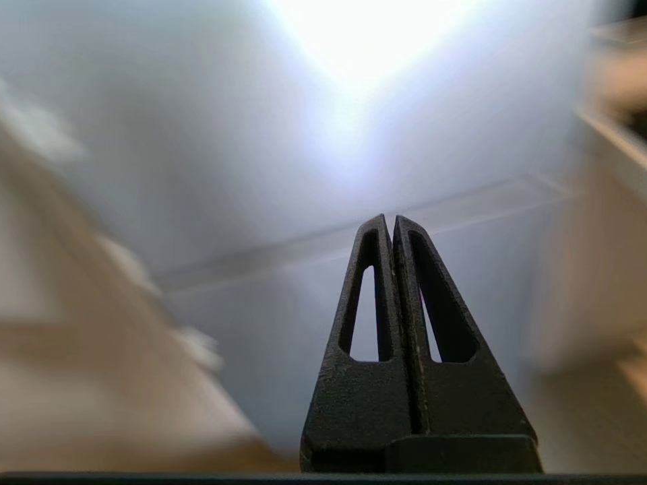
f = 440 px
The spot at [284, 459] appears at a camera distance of 38.6 inches.
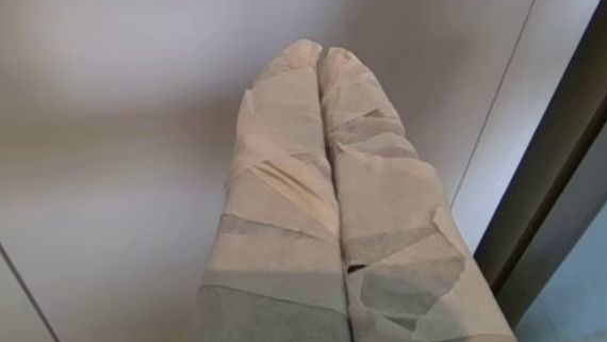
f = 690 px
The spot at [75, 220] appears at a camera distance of 21.0 inches.
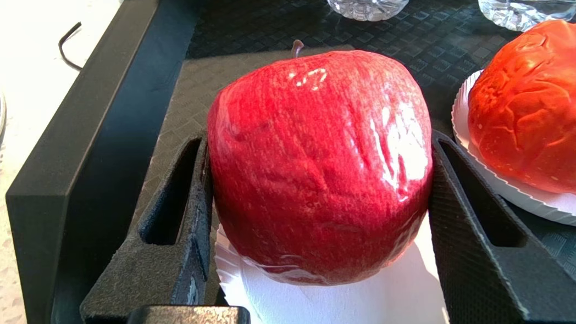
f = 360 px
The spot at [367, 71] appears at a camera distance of 3.5 inches.
